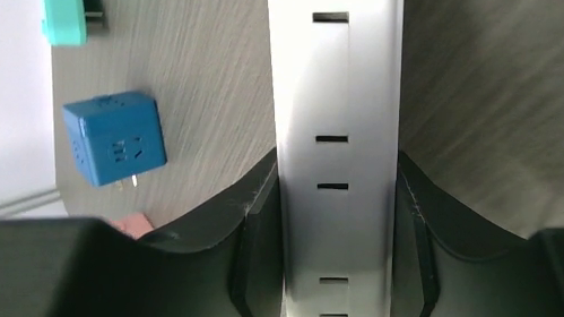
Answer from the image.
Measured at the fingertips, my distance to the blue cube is 27 cm.
